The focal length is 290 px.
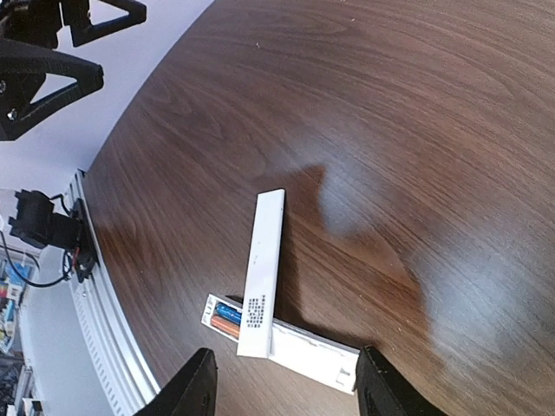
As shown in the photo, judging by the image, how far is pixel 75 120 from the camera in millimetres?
532

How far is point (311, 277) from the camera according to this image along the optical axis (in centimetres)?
23.6

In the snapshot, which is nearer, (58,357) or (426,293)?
(426,293)

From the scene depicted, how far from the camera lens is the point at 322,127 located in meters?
0.277

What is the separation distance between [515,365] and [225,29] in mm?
586

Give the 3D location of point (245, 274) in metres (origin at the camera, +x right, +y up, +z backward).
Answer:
(-0.034, -0.063, -0.269)

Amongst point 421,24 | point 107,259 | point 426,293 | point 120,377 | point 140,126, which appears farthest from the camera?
point 140,126

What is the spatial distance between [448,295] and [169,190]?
338 mm

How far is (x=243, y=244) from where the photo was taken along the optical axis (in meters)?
0.282

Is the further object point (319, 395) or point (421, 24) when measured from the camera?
point (421, 24)

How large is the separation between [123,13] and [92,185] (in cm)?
37.4

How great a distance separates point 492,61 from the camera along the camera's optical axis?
20.5 cm

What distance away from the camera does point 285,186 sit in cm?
27.7

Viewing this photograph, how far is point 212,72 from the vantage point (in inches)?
16.24

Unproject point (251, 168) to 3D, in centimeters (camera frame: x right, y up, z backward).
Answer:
(-3.2, 4.0, -30.6)

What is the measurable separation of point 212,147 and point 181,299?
183 mm

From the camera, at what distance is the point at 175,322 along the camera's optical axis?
294mm

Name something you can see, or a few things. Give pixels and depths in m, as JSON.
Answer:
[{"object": "thin white cover strip", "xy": [262, 269], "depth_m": 0.241}]
